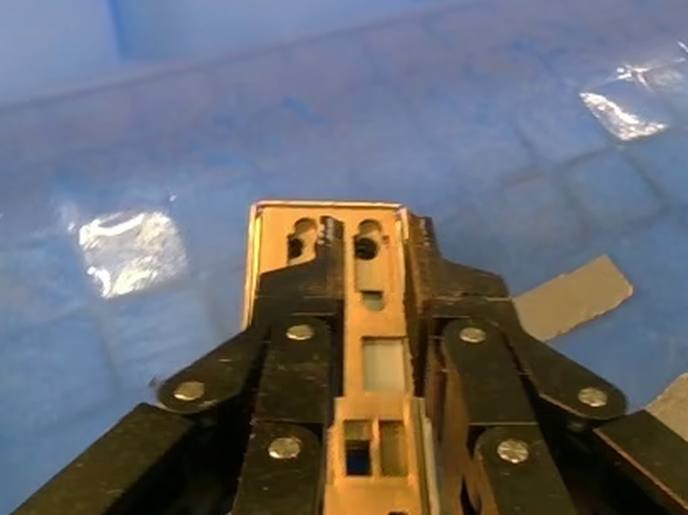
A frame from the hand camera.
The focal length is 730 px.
How much extra distance from the camera does point <620, 126> have compared with point <46, 214>? In mm, please. A rough figure will do.
Answer:
36 mm
Checking: how far is point <397, 403> from my camera right now? In mm, please. A rough figure will do.
Answer:
165 mm
From the camera's point of view, which is nearer: point <91, 375> or point <482, 325>?
Answer:
point <482, 325>
how far past point <188, 388> is point <498, 25>, depth-wise
In mm, please. A rough figure will do.
Answer:
188 mm
For the log: distance between point <46, 214> and point <188, 388>? In mm, please. A rough figure will do.
Answer:
146 mm
